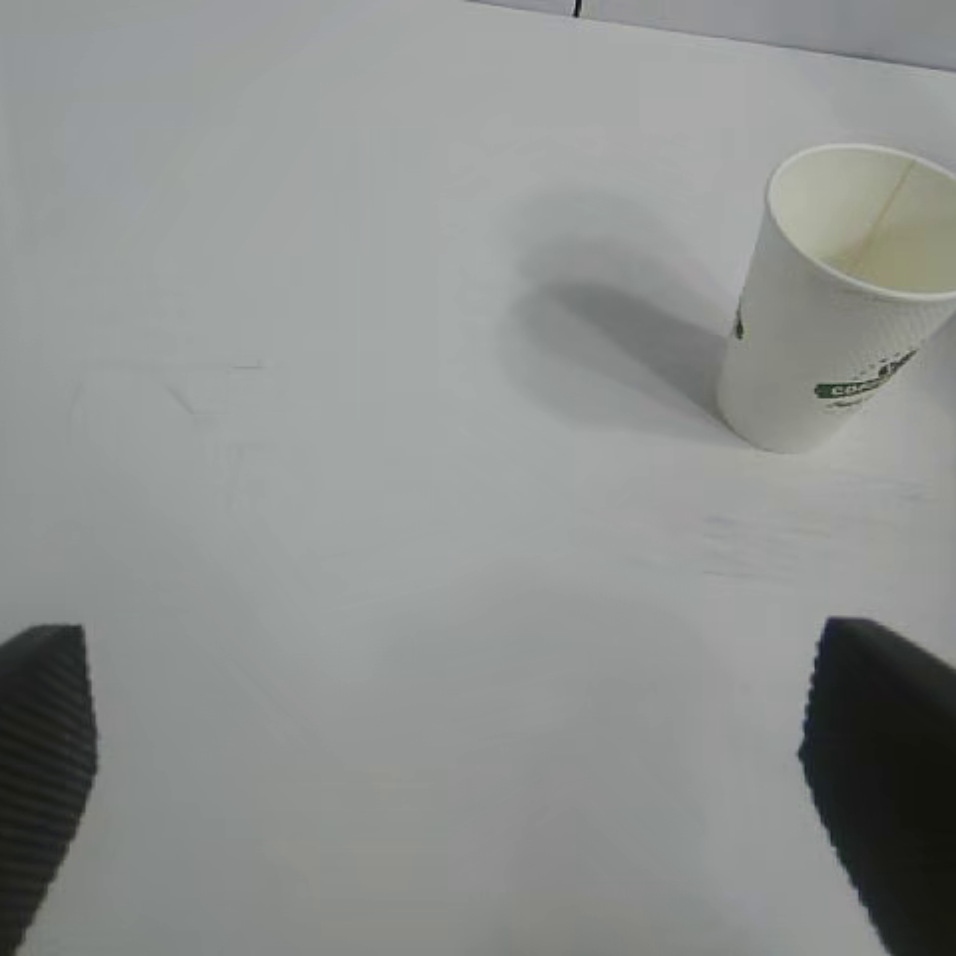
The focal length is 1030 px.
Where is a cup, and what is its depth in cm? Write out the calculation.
Pixel: (875, 239)
Opposite edges: (717, 387), (943, 168)
Apparent span = √((943 - 717)² + (387 - 168)²) = 315 px
True span ≈ 12.9 cm
Distance = focal length · true span / apparent span = 1030 · 12.9 / 315 = 42.2 cm
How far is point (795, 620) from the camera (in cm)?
42.2
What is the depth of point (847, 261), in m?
0.464
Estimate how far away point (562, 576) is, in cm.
42.5
